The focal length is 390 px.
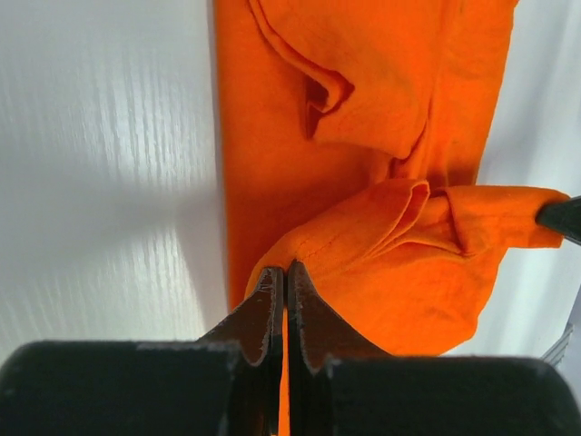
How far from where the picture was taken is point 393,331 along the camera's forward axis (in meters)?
0.260

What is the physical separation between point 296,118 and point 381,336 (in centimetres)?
15.5

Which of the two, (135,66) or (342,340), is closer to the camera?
(342,340)

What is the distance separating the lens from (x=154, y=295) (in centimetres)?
16.4

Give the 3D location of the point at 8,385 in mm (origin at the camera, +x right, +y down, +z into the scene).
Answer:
(-24, 14, 32)

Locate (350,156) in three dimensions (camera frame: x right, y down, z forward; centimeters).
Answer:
(3.1, -3.1, 20.1)

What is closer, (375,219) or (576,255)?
(375,219)

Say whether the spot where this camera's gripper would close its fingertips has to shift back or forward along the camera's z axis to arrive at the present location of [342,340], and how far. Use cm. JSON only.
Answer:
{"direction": "back", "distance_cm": 7.2}

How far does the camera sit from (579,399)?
74.0 centimetres

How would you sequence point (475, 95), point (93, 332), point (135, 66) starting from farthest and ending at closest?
point (475, 95), point (93, 332), point (135, 66)

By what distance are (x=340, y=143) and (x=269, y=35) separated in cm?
6.3

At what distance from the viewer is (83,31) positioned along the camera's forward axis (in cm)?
12.0

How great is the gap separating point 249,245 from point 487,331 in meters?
0.361

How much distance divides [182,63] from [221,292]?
0.331 ft

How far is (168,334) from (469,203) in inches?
7.44

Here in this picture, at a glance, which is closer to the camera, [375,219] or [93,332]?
[93,332]

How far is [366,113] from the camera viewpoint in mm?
185

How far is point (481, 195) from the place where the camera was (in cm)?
24.5

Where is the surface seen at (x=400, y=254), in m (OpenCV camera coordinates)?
(0.065, 0.022, 0.230)

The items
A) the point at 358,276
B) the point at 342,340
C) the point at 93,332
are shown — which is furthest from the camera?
the point at 358,276

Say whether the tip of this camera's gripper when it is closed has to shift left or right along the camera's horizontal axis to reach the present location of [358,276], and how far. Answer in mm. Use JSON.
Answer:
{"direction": "right", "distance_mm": 39}

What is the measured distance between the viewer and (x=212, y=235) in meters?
0.172

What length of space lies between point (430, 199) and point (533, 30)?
166mm

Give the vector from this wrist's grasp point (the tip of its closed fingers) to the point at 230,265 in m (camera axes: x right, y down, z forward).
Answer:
(-0.026, 0.003, 0.034)

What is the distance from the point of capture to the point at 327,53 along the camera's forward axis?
167 mm

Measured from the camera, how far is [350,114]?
0.181 meters

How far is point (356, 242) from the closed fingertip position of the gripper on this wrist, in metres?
0.042
